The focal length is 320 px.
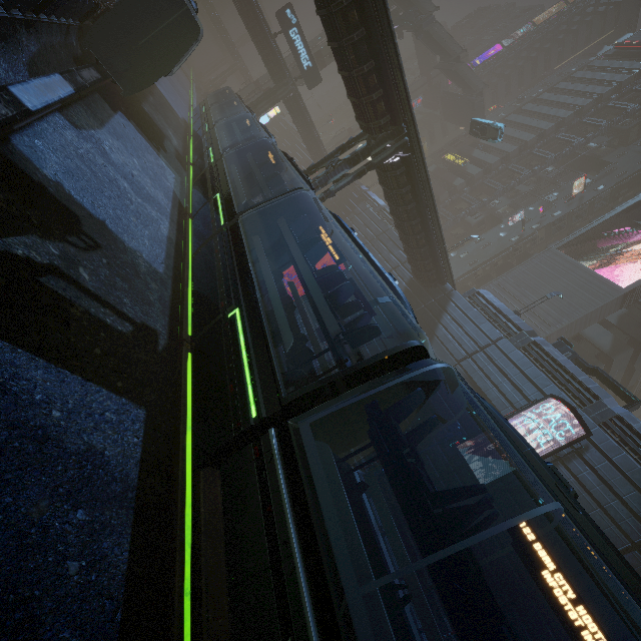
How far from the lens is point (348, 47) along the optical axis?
51.3 feet

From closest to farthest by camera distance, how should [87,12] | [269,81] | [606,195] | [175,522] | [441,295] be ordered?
1. [175,522]
2. [87,12]
3. [441,295]
4. [606,195]
5. [269,81]

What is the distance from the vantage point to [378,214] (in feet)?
128

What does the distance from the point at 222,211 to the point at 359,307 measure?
7076mm

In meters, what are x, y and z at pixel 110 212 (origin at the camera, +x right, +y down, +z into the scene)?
(-6.87, -3.53, 10.50)

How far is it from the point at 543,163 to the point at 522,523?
60738mm

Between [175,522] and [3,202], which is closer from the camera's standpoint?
[175,522]

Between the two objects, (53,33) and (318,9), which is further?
(318,9)

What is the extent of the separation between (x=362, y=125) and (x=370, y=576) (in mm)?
21792

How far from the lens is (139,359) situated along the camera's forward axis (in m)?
7.95

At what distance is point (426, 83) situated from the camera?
208ft

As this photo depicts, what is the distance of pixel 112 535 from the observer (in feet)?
16.9

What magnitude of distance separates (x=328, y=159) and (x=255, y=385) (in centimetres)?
1932

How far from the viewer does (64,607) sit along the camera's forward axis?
4152mm

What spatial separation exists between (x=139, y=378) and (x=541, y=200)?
53913 millimetres

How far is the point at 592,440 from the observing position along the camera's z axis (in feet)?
56.2

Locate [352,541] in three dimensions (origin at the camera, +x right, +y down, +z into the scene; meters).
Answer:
(0.40, 2.83, 4.11)

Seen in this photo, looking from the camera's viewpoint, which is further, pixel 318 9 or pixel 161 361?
pixel 318 9

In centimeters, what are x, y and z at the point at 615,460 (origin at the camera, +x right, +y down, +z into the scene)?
(1497, 709, 1627)

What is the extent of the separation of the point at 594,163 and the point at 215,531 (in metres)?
62.3

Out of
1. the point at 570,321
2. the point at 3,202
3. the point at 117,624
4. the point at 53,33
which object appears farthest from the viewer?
the point at 570,321

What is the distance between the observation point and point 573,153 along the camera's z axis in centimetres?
4747

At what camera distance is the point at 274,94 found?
40812mm
